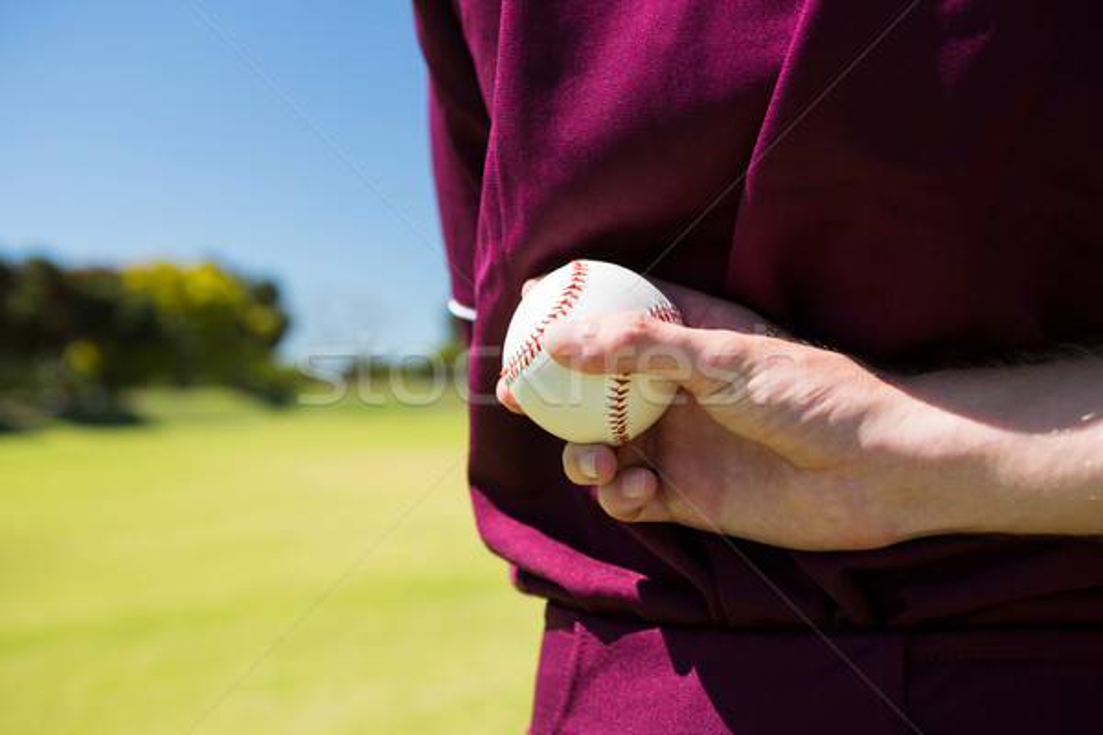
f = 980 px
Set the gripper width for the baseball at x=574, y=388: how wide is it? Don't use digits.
Seven centimetres

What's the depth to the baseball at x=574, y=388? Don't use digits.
Forty centimetres

